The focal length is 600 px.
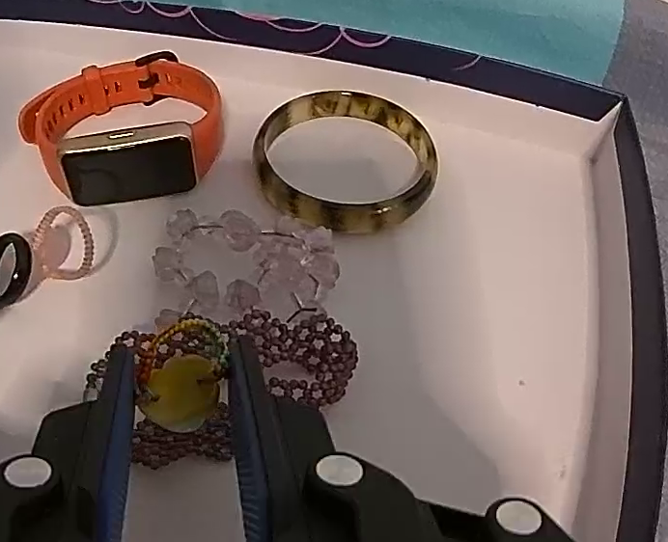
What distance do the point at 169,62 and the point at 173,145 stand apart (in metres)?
0.053

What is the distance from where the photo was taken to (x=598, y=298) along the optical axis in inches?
6.87

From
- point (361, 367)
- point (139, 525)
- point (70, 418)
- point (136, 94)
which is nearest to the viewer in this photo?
point (70, 418)

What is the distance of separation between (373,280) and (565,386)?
0.212 ft

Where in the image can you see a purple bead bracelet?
[310,350]

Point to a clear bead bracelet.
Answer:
(252, 268)

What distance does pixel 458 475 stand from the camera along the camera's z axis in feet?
0.461

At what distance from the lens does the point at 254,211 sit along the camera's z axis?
0.182m

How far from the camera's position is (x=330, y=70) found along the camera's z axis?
0.210 m

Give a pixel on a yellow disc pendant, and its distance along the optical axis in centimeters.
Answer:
(180, 403), 12.3 centimeters

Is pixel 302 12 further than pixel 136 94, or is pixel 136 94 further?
pixel 302 12

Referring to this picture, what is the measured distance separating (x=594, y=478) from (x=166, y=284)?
0.429 ft

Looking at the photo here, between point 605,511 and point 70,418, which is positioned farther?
point 605,511

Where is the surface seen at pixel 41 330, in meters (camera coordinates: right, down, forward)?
(-0.082, 0.018, 0.152)

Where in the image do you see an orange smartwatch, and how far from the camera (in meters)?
(126, 138), 0.165 meters

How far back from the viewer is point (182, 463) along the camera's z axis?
13.5 centimetres

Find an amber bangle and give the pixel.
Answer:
[346, 164]

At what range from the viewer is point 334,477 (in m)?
0.081

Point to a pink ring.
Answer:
(69, 249)

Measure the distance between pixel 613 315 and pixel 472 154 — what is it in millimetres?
77

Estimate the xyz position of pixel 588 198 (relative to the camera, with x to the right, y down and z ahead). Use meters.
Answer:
(0.094, -0.023, 0.200)

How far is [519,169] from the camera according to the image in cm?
20.4

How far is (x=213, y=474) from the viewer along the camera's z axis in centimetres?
13.5
